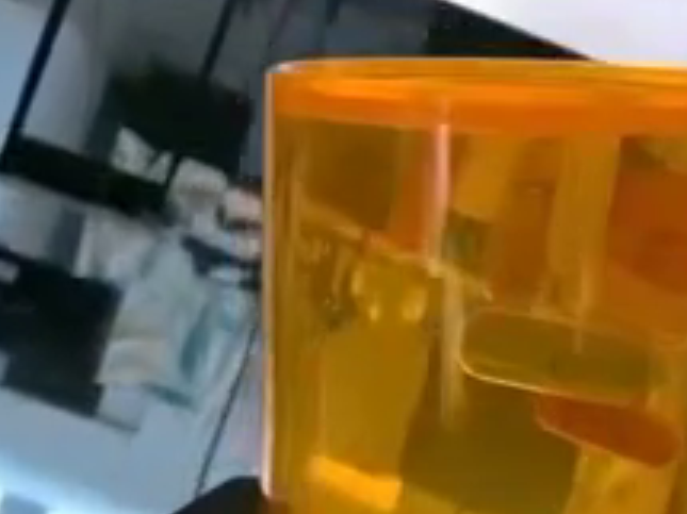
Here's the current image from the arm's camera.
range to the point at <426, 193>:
8.1 cm
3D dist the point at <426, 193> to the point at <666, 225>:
1.9 cm
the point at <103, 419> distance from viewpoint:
292.1 cm
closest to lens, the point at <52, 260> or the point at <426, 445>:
The point at <426, 445>
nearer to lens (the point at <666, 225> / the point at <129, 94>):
The point at <666, 225>
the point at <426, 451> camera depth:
8.0 cm
